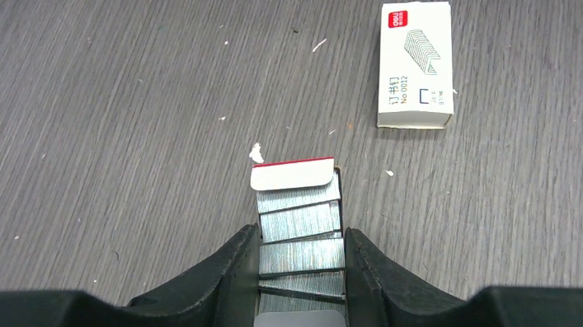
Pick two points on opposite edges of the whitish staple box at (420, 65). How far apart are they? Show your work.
Physical size ≈ 3.1 cm
Endpoints: (378, 64), (452, 66)
Size in pixels = sqrt((452 - 378)^2 + (66 - 64)^2) = 74 px
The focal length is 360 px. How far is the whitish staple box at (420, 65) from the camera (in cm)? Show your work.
Depth = focal length * physical size / size in pixels = 360 * 3.1 / 74 = 15.1 cm
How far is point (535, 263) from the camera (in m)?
0.14
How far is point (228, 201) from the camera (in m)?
0.17
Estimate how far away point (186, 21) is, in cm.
19.9
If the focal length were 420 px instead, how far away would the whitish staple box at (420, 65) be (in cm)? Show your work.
Depth = focal length * physical size / size in pixels = 420 * 3.1 / 74 = 17.6 cm
